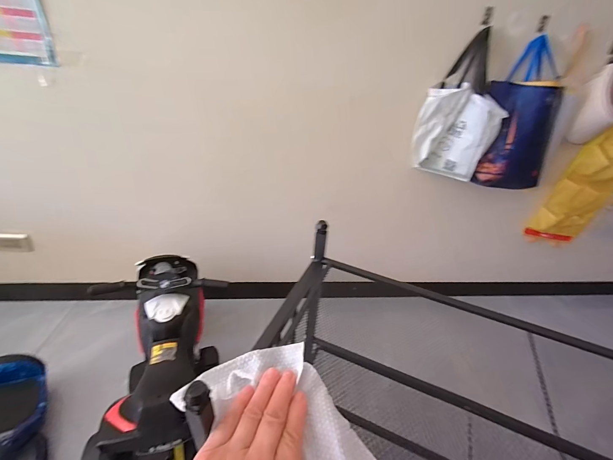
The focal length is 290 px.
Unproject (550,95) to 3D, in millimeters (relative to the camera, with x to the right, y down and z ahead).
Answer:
(810, -445, 965)

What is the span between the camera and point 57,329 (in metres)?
1.115

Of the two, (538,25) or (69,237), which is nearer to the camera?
(538,25)

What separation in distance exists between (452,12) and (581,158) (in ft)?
2.735

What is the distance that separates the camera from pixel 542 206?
1318 mm

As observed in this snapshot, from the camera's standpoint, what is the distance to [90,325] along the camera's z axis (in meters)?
1.187

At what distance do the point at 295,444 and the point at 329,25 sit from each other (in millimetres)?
1446

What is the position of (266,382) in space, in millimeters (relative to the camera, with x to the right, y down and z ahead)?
(-37, 142, 271)

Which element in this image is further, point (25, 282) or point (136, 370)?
point (25, 282)

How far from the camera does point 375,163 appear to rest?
1429 millimetres

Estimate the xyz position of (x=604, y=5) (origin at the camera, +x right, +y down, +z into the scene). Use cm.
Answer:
(111.2, -83.7, 108.4)

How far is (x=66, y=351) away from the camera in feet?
3.590

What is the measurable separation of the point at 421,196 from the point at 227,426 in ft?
4.680

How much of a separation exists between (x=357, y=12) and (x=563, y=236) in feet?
4.601

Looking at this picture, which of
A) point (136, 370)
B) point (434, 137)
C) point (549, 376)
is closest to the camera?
point (136, 370)

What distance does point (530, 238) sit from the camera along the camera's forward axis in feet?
4.670

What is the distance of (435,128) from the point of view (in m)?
1.012

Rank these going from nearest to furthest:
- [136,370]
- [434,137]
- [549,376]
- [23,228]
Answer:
1. [136,370]
2. [434,137]
3. [549,376]
4. [23,228]

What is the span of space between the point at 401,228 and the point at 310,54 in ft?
3.086

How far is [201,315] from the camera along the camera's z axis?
96.3 centimetres

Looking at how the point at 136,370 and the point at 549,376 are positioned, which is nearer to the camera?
the point at 136,370

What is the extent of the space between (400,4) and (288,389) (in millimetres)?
1444

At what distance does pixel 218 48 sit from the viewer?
117.3 cm
